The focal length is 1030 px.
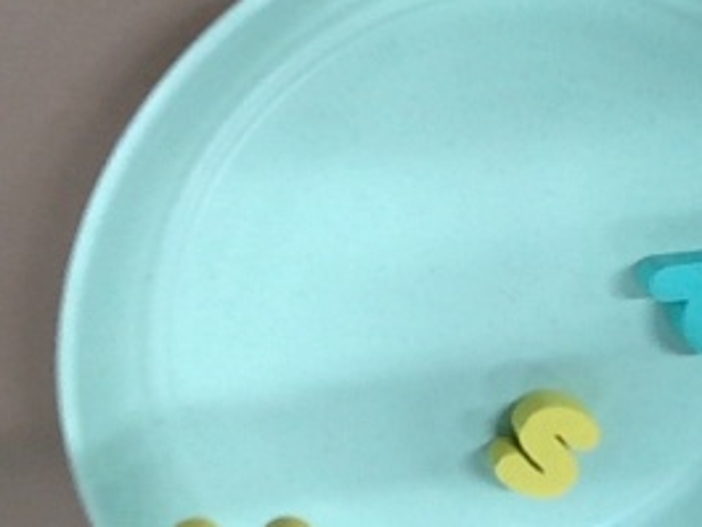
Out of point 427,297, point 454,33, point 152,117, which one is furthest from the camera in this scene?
point 427,297

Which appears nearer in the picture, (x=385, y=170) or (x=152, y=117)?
(x=152, y=117)

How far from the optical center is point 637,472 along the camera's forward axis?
0.823 feet

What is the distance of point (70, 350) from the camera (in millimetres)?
199

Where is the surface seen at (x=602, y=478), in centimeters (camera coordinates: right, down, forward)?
(6.1, 5.2, 25.1)

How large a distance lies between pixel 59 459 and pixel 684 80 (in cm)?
16.3

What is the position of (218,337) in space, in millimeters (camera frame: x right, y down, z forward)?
(-29, 16, 226)

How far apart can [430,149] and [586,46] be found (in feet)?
0.126

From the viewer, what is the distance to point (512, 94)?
215 millimetres

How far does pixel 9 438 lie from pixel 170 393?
0.041 meters

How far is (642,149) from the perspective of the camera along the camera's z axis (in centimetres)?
22.3

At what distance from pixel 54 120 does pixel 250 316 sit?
0.193 feet

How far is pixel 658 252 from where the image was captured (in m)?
0.232

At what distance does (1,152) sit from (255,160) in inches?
2.10

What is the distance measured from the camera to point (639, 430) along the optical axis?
0.247 metres

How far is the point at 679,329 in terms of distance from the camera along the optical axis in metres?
0.233

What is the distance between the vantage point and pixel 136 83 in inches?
8.25

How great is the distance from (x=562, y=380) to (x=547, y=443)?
0.015m

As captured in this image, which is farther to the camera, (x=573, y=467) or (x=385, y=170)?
(x=573, y=467)

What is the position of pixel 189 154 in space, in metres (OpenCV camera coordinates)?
(-0.032, -0.022, 0.203)

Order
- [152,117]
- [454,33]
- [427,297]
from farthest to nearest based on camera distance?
[427,297]
[454,33]
[152,117]

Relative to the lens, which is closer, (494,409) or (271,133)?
(271,133)

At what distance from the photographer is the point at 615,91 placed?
218 mm
